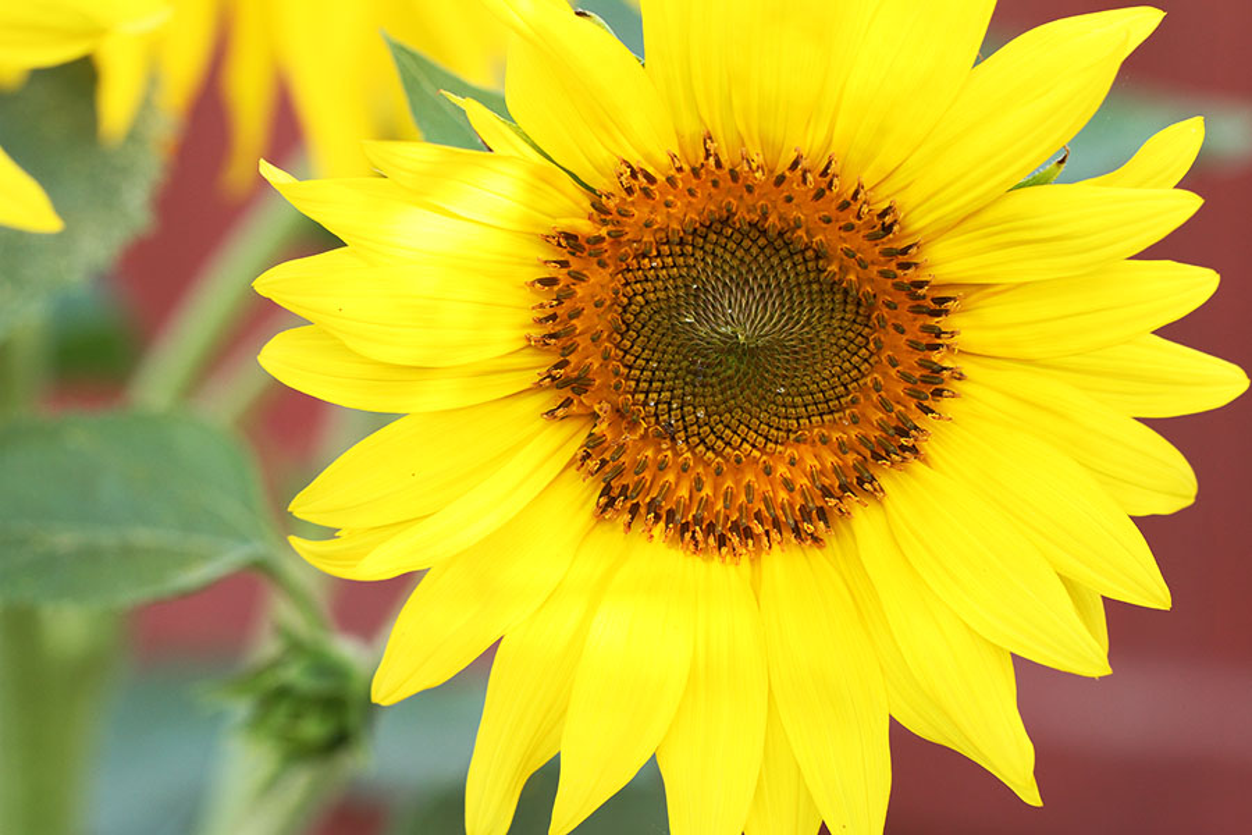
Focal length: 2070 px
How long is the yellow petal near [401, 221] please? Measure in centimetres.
4.6 cm
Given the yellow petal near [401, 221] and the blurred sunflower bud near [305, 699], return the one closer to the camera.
The yellow petal
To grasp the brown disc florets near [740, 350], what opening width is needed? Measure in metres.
0.070 m
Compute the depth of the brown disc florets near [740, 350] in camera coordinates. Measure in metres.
0.366 m
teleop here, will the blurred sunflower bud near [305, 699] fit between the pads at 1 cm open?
Nope
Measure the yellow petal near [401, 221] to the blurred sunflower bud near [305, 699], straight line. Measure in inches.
4.5 in
